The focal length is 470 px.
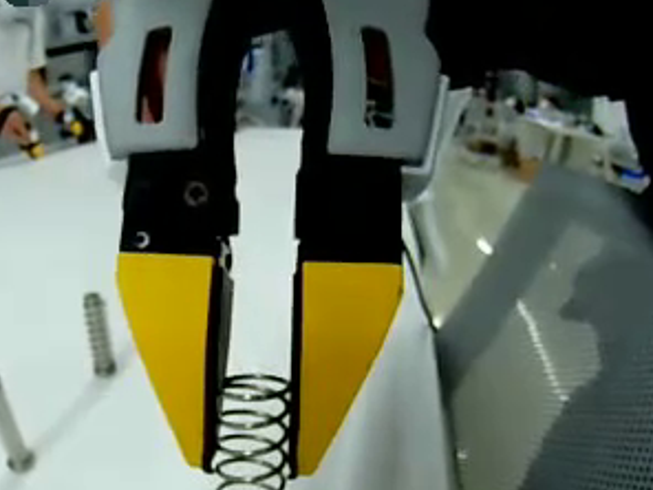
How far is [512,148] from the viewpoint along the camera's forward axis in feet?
15.206

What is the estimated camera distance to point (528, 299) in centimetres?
29.3

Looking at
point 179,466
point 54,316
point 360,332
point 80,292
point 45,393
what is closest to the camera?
point 360,332

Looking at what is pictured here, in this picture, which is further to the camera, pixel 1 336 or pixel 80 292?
pixel 80 292

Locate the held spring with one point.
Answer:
(254, 464)

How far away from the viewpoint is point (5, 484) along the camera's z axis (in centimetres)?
17.8

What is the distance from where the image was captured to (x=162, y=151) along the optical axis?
0.093m

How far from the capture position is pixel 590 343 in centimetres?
22.2

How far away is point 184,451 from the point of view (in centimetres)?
8.8

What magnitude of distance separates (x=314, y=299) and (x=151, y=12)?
3.08 inches

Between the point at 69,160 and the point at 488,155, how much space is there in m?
4.472

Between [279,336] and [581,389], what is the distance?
222mm

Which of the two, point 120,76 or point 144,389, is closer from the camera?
point 120,76

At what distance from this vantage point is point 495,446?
9.76 inches

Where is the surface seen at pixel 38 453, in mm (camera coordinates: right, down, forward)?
(-157, 115, 205)

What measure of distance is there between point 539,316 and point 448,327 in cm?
9.6

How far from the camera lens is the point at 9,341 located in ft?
0.994

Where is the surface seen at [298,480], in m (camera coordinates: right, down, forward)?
(-0.011, 0.120, 0.218)
